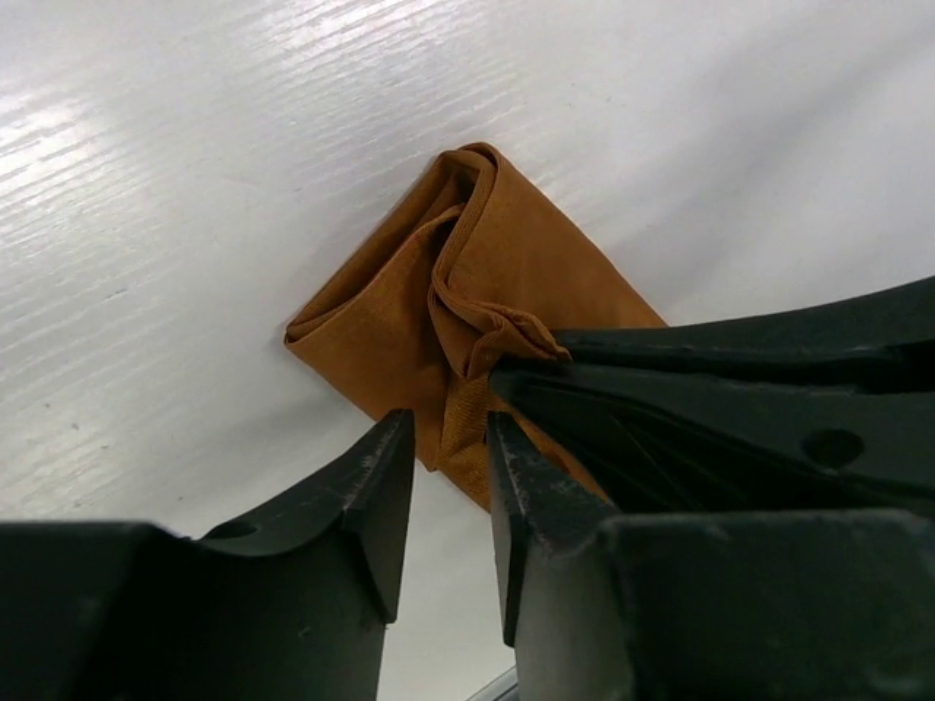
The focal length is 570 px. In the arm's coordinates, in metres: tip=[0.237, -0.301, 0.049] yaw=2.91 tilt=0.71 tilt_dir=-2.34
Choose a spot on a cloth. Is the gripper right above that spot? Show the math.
Cloth: pixel (475, 266)
Going straight down, the gripper lands at: (413, 385)
Offset right in the image: about 0.013 m
Offset up in the image: about 0.038 m
Image right, in the arm's axes = (cos(yaw), sin(yaw)) = (cos(2.91), sin(2.91)) = (-0.973, 0.230)
Image up, in the arm's axes = (-sin(yaw), cos(yaw)) = (-0.230, -0.973)
Move = offset right * image right + offset up * image up = 0.013 * (-0.973, 0.230) + 0.038 * (-0.230, -0.973) = (-0.021, -0.034) m
New position = tip + move = (0.237, -0.301) + (-0.021, -0.034) = (0.216, -0.335) m
Length of the move = sqrt((-0.021)^2 + (-0.034)^2) = 0.040 m
Lined up (within 0.02 m)? 0.040 >= 0.02, so no
